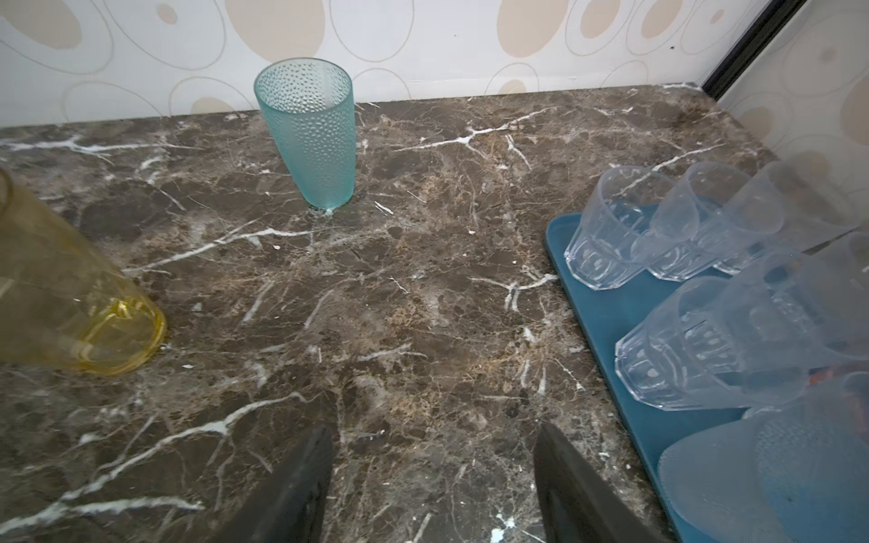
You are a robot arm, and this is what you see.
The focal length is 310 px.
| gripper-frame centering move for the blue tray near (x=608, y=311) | Right 0.179 m and down 0.087 m |
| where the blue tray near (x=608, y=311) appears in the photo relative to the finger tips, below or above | Above |
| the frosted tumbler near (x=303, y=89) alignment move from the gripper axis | Left 0.120 m and up 0.100 m |
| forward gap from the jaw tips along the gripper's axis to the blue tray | 0.194 m |
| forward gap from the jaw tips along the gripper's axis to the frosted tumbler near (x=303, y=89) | 0.267 m |
